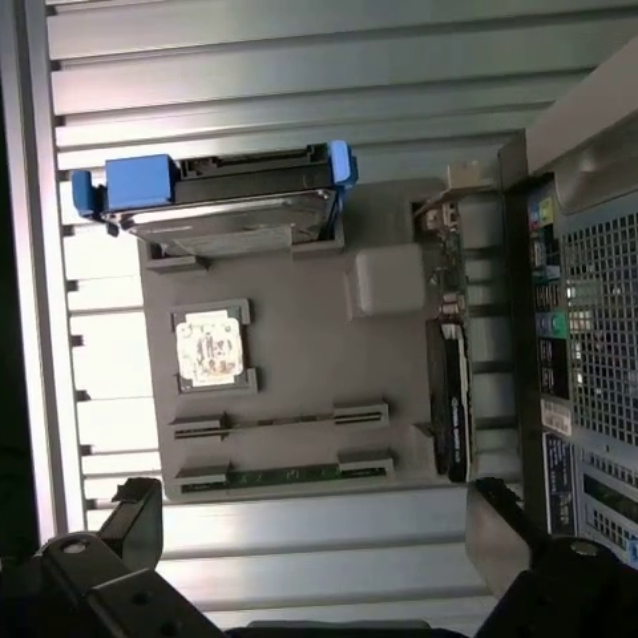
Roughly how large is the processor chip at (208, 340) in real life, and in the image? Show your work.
Actual span: about 4.8 cm
Endpoints: (206, 313), (213, 385)
Apparent span = sqrt((213 - 206)^2 + (385 - 313)^2) = 72 px
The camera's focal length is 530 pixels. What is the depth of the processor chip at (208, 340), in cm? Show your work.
Distance = focal length * actual span / apparent span = 530 * 4.8 / 72 = 35.3 cm
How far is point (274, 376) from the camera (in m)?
0.358
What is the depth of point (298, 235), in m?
0.290
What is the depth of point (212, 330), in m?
0.346
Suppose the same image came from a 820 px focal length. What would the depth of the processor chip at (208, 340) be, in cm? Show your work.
Distance = focal length * actual span / apparent span = 820 * 4.8 / 72 = 54.7 cm
